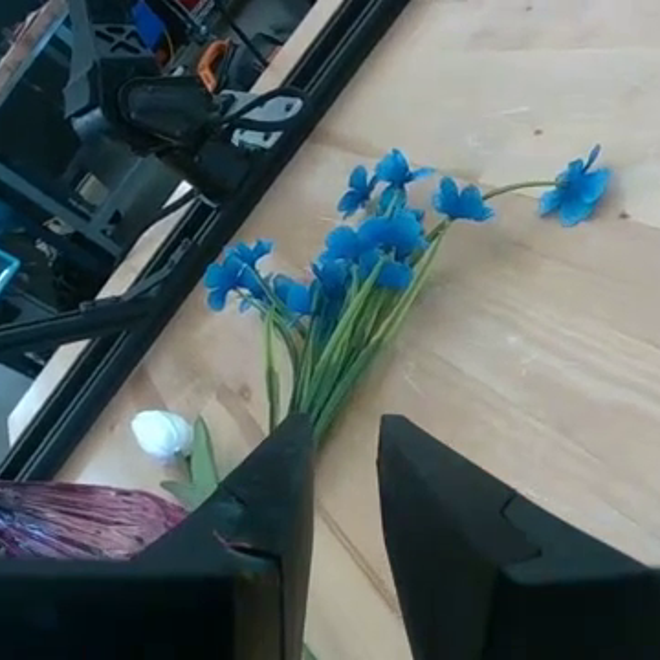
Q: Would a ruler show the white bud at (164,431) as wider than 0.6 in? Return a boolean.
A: True
